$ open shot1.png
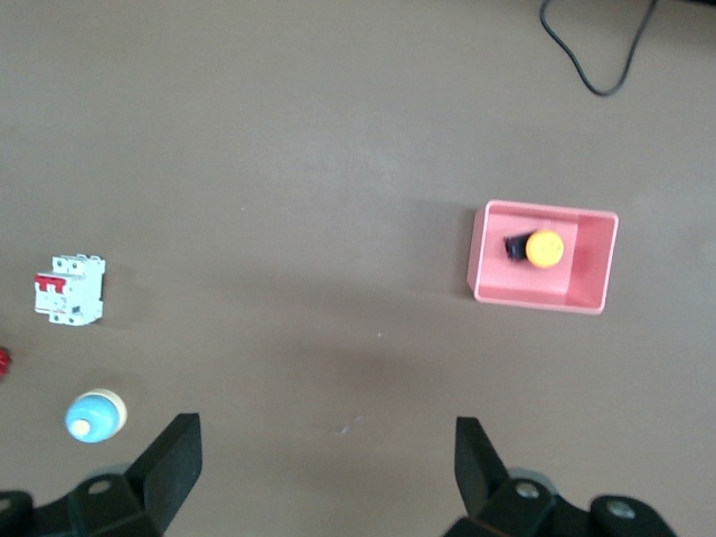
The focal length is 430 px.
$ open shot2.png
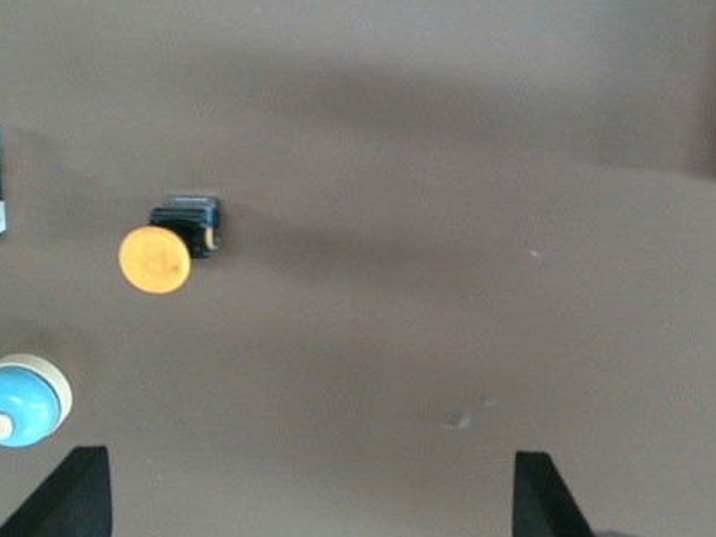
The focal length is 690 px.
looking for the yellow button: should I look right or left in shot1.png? Right
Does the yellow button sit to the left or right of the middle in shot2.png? Left
